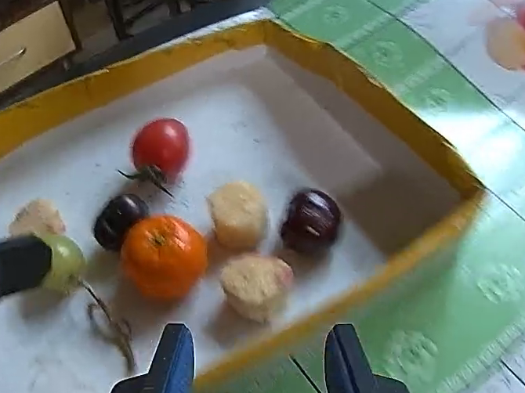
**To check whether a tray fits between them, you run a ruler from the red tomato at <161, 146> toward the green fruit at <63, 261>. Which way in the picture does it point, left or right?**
Left.

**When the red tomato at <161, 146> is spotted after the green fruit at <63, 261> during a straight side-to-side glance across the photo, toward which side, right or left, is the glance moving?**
Right.

